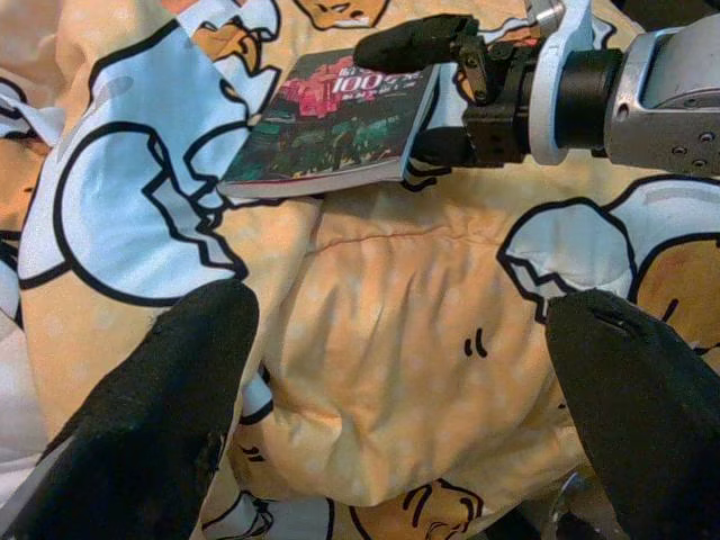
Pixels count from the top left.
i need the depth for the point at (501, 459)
455 mm
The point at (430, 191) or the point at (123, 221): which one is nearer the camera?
the point at (123, 221)
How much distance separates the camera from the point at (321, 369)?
321 mm
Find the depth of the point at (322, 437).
316 mm
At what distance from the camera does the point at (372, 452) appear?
342 mm
